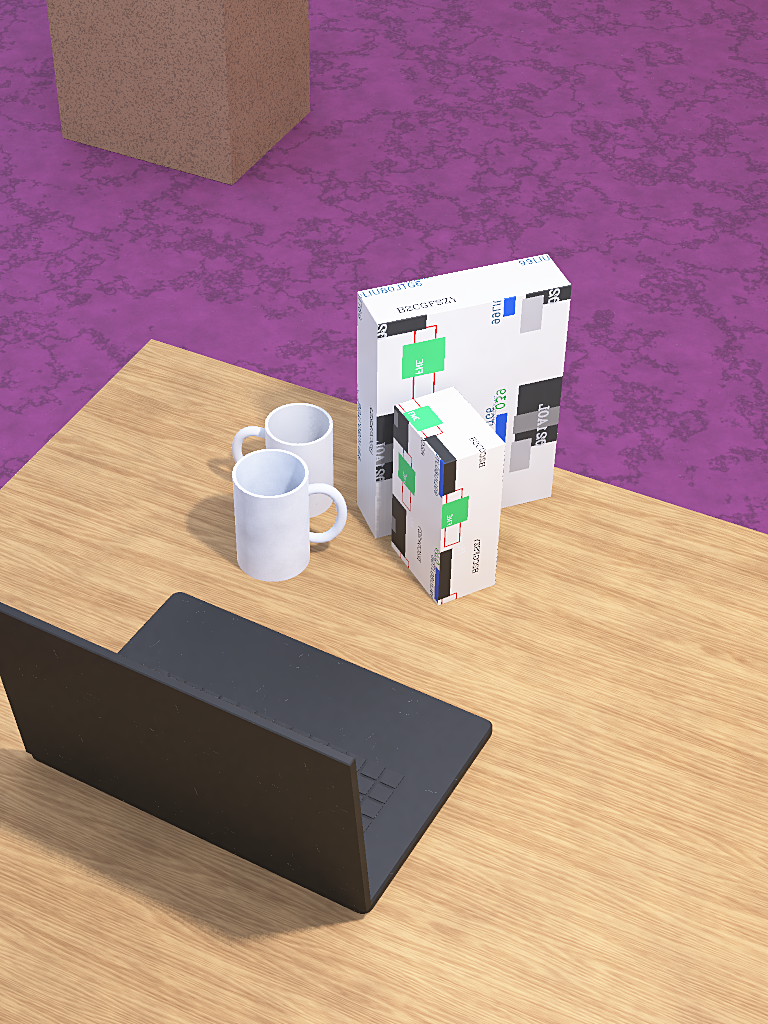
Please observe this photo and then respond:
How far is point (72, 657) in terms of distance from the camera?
141.6 cm

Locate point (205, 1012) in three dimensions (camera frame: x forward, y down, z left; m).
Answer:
(1.407, 0.390, 0.139)

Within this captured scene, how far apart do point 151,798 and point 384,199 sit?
8.560 feet

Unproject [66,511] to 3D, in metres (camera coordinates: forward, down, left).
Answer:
(1.843, -0.001, 0.324)

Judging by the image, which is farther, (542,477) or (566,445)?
(566,445)

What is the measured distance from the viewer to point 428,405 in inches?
66.52

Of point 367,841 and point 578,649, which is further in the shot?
point 578,649

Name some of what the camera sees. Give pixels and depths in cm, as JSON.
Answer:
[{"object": "box", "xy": [473, 353], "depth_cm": 170.5}]

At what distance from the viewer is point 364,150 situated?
4111 mm

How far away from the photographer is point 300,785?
1.371 meters

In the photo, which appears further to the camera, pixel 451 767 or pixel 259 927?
pixel 451 767

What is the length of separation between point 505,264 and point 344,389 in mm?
1742

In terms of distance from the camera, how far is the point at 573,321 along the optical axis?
362.4 cm

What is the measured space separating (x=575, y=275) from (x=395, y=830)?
2377mm

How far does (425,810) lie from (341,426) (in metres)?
0.542

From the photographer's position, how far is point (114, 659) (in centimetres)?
138.6

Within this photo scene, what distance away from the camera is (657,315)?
3643 mm

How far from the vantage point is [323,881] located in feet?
4.815
